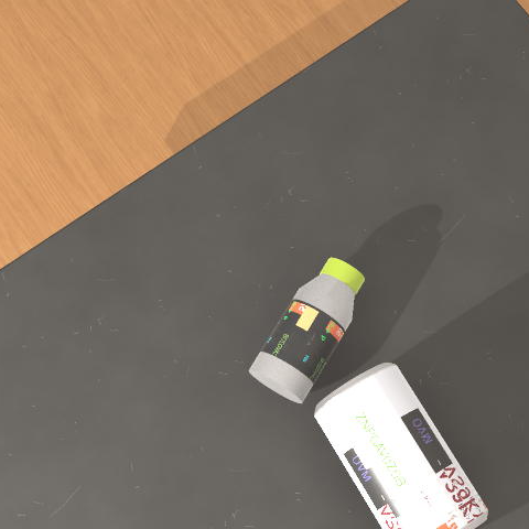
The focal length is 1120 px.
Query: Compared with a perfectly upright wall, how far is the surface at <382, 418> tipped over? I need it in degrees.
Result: 88
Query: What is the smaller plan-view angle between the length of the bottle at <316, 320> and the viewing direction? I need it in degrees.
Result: 35
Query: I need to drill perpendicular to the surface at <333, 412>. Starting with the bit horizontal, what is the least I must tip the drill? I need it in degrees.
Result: 44
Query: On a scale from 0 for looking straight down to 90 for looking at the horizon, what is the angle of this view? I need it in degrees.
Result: 16
